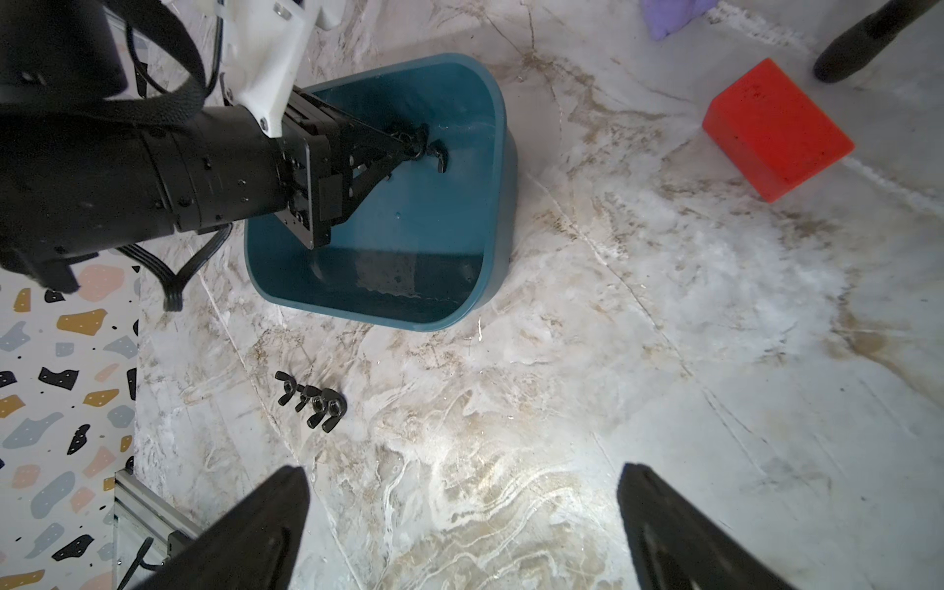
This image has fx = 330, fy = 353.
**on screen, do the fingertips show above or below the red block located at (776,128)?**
below

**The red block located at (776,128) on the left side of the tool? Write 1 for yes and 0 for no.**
0

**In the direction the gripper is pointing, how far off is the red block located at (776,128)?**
11.5 cm

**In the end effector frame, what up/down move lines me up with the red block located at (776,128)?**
8.3 cm up

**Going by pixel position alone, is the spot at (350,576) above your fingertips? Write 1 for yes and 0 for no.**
0

